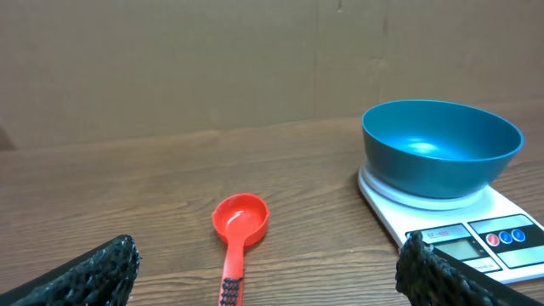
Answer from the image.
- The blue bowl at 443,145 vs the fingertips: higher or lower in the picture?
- The blue bowl at 443,145 is higher in the picture.
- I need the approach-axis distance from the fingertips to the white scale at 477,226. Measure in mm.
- Around 156 millimetres forward.
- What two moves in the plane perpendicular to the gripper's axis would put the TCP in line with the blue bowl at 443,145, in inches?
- In the end effector's frame, pointing the fingers straight at the blue bowl at 443,145 calls for a shift of 9.5 inches to the right and 3.5 inches down.
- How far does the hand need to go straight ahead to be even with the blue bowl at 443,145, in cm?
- Around 28.3 centimetres to go.
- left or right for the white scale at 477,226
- The answer is right.
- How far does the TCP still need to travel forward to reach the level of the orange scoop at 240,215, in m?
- That'd be 0.195 metres.
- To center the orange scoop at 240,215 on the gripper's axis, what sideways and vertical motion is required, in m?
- Move 0.039 metres to the left and 0.141 metres down.
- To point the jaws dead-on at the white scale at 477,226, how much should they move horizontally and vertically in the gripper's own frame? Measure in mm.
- The in-plane displacement from the gripper axis to the white scale at 477,226 amounts to 217 millimetres to the right and 125 millimetres down.
